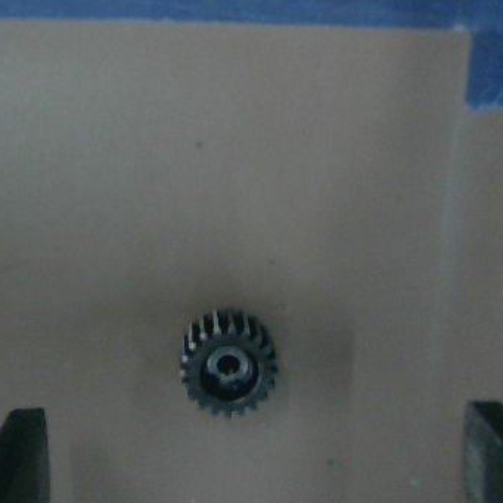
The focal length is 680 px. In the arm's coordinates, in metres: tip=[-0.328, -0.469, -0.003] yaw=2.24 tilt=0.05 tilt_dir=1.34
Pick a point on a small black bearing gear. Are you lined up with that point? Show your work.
Small black bearing gear: pixel (227, 363)
Where the gripper would land: (248, 412)
Offset right in the picture ≈ -0.005 m
Offset up in the picture ≈ 0.015 m
Picture right, in the arm's axes = (cos(yaw), sin(yaw)) = (cos(2.24), sin(2.24)) = (-0.620, 0.784)
Picture up, in the arm's axes = (-sin(yaw), cos(yaw)) = (-0.784, -0.620)
Move = offset right × picture right + offset up × picture up = -0.005 × (-0.620, 0.784) + 0.015 × (-0.784, -0.620) = (-0.009, -0.013) m
Goal = tip + move = (-0.328, -0.469) + (-0.009, -0.013) = (-0.337, -0.482) m
Length of the move = √((-0.009)² + (-0.013)²) = 0.016 m
Lined up (within 0.02 m)? 0.016 < 0.02, so yes
